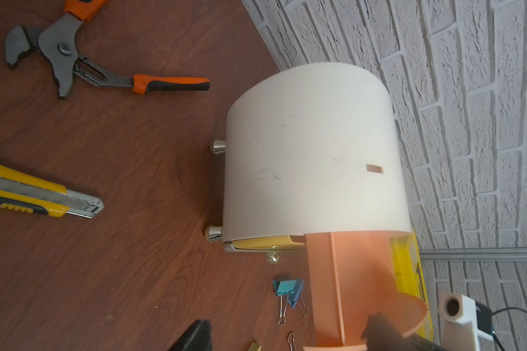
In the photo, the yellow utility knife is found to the left of the gripper.
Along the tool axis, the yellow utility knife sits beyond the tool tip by 12 cm.
